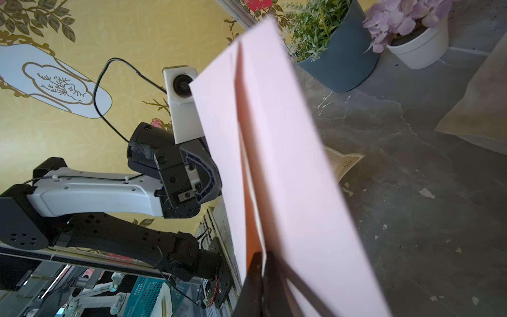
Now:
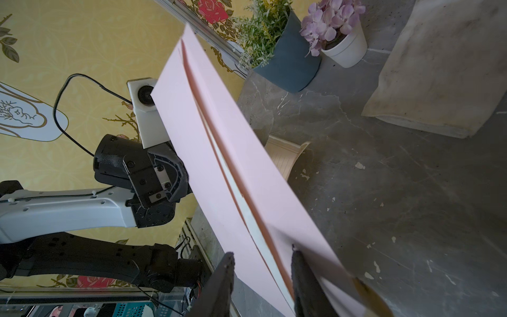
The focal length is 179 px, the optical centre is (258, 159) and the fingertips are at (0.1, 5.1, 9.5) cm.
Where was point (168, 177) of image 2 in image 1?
[198, 178]
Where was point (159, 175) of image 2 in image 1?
[189, 174]
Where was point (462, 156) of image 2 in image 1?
out of view
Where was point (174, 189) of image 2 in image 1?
[204, 192]
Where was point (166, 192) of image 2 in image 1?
[196, 193]
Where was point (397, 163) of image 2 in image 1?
[487, 201]
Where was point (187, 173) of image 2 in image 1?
[221, 181]
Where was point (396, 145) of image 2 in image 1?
[488, 177]
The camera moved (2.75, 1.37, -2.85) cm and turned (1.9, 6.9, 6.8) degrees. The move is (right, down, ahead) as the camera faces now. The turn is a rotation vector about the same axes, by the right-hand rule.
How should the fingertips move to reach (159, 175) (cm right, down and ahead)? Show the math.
Same point in image 1: (189, 174)
Lens distortion: small
Corrected for the turn = (189, 174) rotated by (-1.9, -6.9, -6.8) degrees = (165, 191)
Parallax in y = 191 - 175 = 16 px
Pixels from centre = 191 - 159 = 32 px
Depth = (focal length · move down - pixels from centre · move ahead) / parallax = (179 · 1.37 - 32 · (-2.85)) / 16 = (245.23 - (-91.2)) / 16 = 336.43 / 16 = 21.0 cm
Right of the camera ≈ -11.8 cm
Down from the camera ≈ 1.7 cm
Offset = (right, down, depth) - fingertips = (-11.8, 1.7, 21.0) - (0.1, 5.1, 9.5) = (-11.9, -3.4, 11.5) cm
Between the fingers? no
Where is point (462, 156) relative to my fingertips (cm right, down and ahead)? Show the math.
Same point in image 1: out of view, so can't triangulate
Estimated depth ≈ 17.9 cm
Right of the camera = (x - centre x) · depth / focal length = (462 - 258) · 17.9 / 179 = 20.4 cm
Down from the camera = (y - centre y) · depth / focal length = (156 - 159) · 17.9 / 179 = -0.3 cm
Offset = (right, down, depth) - fingertips = (20.4, -0.3, 17.9) - (0.1, 5.1, 9.5) = (20.3, -5.4, 8.4) cm
Between the fingers? no
